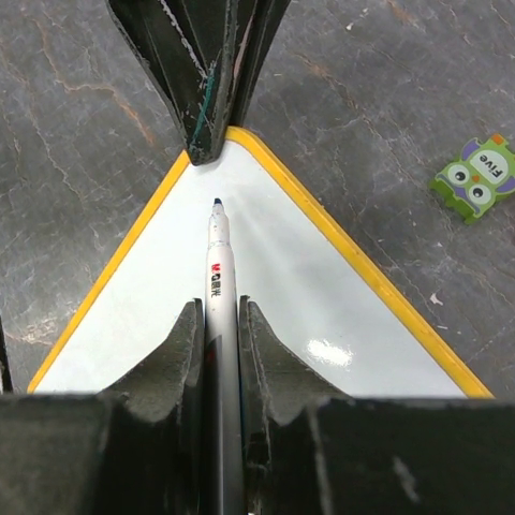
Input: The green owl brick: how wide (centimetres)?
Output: 4.6cm
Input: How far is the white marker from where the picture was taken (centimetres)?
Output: 14.8cm
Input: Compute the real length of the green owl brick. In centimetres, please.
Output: 6.7cm
